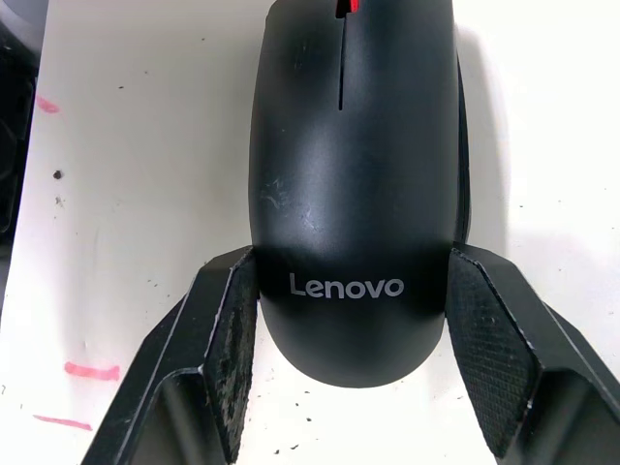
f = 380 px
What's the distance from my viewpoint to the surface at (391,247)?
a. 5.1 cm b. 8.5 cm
b
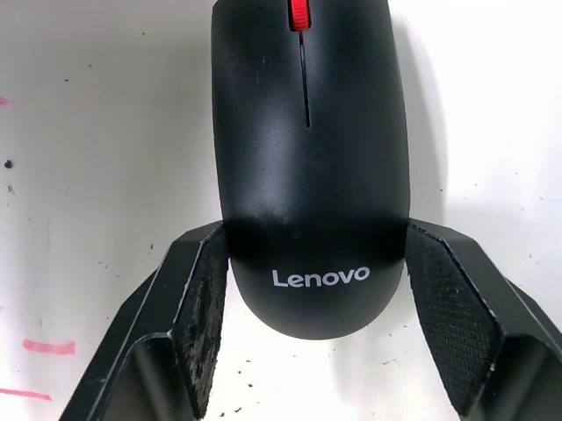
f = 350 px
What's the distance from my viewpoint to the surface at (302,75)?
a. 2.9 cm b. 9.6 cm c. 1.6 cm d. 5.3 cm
b
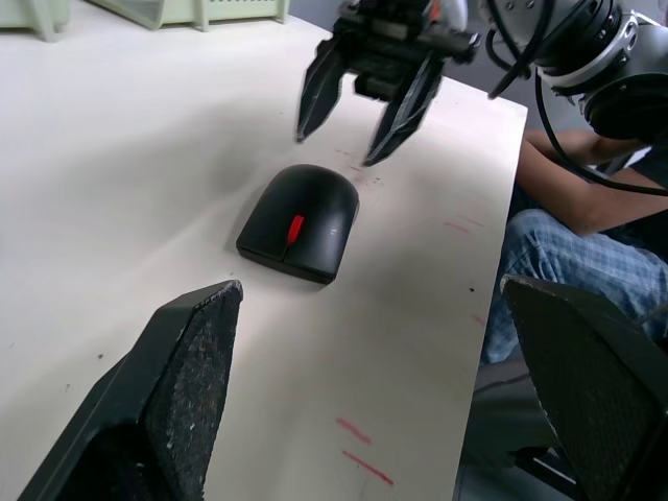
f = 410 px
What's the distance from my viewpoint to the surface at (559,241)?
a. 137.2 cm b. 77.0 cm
b
